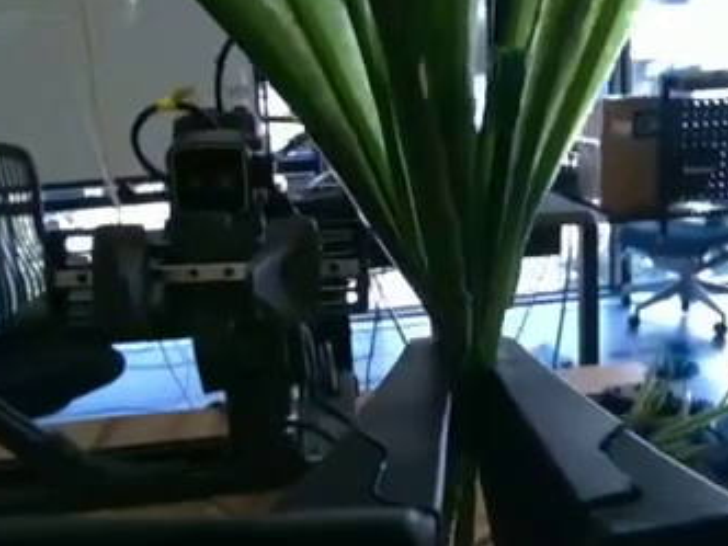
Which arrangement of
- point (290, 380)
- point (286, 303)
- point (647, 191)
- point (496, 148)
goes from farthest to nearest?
point (647, 191) > point (290, 380) > point (286, 303) > point (496, 148)

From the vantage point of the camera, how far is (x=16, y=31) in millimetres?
2899

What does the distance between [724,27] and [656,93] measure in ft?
5.734

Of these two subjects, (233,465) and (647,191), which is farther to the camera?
(647,191)

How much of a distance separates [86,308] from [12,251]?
1984 millimetres

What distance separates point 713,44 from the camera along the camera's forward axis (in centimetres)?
348.2

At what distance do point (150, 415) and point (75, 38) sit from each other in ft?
8.643

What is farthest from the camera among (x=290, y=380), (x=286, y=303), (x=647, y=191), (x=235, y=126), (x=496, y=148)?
(x=647, y=191)

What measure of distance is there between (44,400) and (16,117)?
64.61 inches

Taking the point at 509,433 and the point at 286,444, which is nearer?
the point at 509,433

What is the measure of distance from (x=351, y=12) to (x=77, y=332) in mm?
359

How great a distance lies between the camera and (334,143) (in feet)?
0.298

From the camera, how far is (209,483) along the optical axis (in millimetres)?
588

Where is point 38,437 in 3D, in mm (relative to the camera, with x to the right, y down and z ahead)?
(-255, 129, 579)

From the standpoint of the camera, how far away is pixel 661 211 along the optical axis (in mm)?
2238

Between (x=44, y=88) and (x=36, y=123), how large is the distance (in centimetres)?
14.7

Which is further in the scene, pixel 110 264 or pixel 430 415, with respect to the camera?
pixel 110 264

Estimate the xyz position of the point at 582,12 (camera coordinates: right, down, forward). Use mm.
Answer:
(27, -32, 84)

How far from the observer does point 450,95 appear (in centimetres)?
8.6

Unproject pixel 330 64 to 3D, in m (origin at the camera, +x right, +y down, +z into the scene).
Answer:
(-0.004, -0.026, 0.089)

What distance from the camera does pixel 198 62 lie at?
2.997 meters

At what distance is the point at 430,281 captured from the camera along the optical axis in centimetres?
9.6

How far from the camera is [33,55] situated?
2.915 metres
